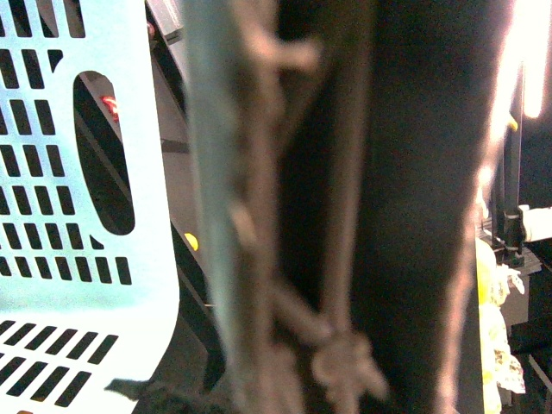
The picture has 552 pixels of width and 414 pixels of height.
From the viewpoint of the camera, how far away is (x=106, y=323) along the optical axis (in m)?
0.246

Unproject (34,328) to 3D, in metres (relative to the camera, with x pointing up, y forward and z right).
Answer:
(-0.083, 0.244, -0.172)

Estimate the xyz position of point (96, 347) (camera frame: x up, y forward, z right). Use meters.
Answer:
(-0.090, 0.228, -0.120)

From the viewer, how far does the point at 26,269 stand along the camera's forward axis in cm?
23.8

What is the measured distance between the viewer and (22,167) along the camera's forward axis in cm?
21.7

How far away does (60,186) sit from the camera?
227 millimetres

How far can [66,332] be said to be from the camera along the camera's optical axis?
24.0 centimetres

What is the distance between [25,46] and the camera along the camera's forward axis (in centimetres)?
19.0

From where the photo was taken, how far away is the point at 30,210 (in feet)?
0.756

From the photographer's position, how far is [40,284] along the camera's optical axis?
0.243m

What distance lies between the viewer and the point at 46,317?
25.0 centimetres

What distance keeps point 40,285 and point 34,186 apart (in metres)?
0.072

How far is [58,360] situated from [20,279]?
66 mm

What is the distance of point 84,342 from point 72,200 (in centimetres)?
9.8

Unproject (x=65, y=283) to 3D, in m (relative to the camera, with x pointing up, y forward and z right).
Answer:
(-0.050, 0.239, -0.147)
